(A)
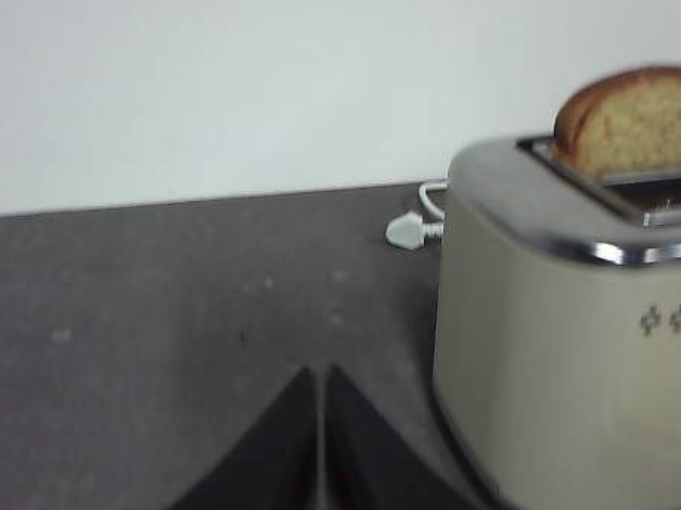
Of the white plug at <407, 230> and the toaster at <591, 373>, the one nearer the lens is the toaster.
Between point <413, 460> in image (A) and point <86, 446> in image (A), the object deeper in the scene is point <86, 446> in image (A).
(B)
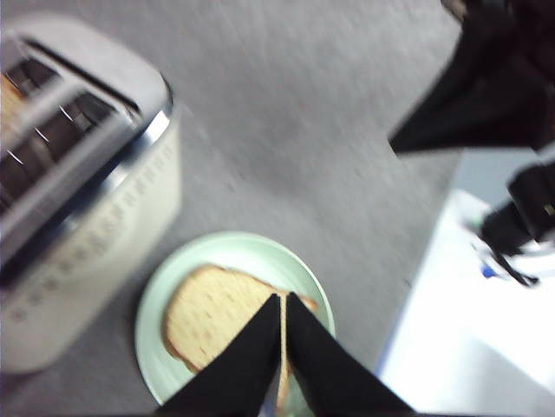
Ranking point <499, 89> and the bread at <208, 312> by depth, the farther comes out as the bread at <208, 312>.
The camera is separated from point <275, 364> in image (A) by 20 inches.
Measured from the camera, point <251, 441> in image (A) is 4 inches away.
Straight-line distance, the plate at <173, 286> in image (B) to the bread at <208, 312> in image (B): 2 inches.
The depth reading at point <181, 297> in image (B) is 17 inches.
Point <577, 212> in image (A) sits 12 inches from the camera.
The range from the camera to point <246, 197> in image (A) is 31 inches.
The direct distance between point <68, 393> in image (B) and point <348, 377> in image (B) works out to 15 inches.
